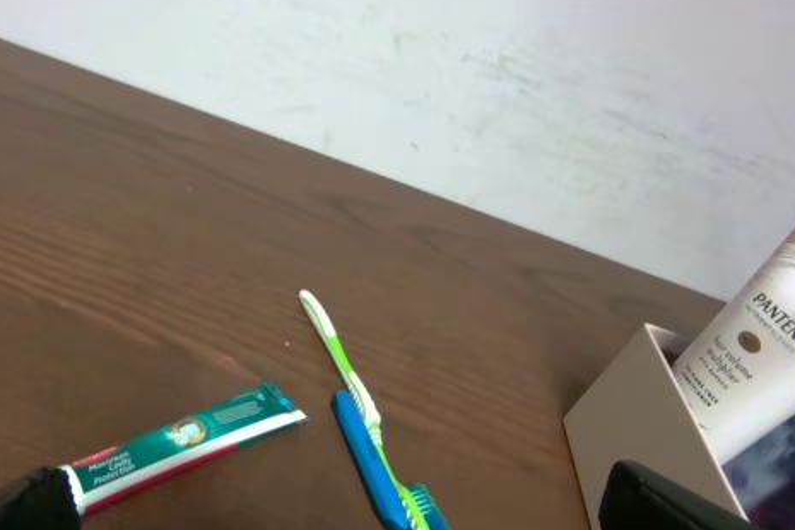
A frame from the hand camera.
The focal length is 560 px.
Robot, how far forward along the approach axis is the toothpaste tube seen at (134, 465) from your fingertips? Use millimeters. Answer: 110 millimeters
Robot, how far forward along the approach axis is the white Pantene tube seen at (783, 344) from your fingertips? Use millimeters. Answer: 144 millimeters
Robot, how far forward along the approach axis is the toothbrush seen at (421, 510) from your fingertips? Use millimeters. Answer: 130 millimeters
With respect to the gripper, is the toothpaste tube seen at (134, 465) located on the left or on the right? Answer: Left
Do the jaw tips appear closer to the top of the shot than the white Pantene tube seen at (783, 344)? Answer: No
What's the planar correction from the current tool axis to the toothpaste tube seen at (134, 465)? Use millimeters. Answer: Left by 82 millimeters, then down by 97 millimeters
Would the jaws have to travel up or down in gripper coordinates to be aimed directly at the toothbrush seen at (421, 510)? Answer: Down
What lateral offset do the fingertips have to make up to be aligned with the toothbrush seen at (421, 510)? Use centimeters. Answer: Right by 4.7 centimeters
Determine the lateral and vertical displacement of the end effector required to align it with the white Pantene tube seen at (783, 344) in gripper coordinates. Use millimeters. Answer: Right by 208 millimeters, then down by 56 millimeters
